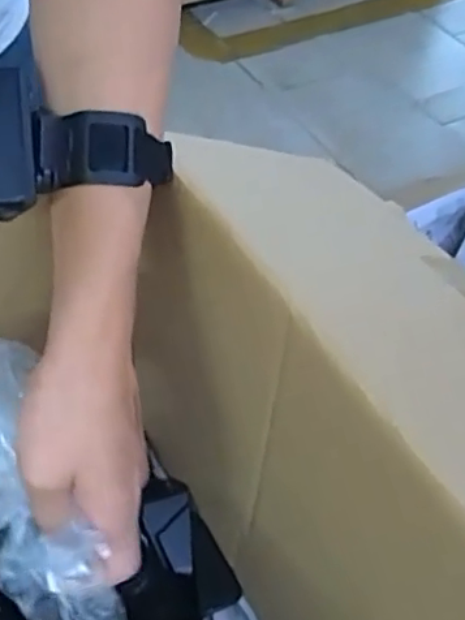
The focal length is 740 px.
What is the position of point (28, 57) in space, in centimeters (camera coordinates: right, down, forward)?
(-14.4, -17.8, 50.5)

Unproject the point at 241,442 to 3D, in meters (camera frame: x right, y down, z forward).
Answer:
(0.005, 0.078, 0.447)

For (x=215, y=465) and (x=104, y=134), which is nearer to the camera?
(x=104, y=134)

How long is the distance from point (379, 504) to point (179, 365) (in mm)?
184

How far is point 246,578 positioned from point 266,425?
198 mm

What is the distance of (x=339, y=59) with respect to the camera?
77.23 inches

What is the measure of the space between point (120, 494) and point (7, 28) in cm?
32.6

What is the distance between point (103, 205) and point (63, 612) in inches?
7.99

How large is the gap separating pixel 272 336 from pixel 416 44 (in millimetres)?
1979

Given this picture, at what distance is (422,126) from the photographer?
175.2cm

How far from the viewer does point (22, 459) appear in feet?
1.115

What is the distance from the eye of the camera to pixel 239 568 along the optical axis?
55.8cm

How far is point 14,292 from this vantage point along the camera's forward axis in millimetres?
449

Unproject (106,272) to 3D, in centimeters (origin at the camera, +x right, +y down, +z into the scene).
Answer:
(-6.0, -1.8, 34.4)

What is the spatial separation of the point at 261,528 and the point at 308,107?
1509mm

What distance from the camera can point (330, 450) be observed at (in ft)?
1.168

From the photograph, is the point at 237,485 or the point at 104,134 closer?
the point at 104,134

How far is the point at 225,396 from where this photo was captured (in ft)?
1.442

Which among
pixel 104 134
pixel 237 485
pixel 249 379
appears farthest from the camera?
pixel 237 485

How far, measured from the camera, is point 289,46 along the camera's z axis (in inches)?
79.45

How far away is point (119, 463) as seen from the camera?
0.349 metres

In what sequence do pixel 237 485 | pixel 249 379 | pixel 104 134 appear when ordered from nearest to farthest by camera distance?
pixel 104 134 → pixel 249 379 → pixel 237 485
